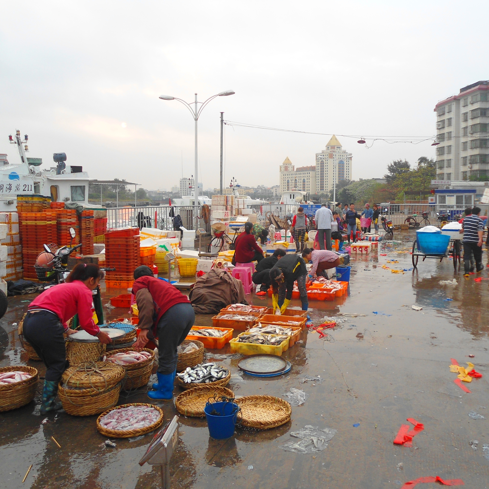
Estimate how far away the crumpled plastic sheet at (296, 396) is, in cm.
487.9
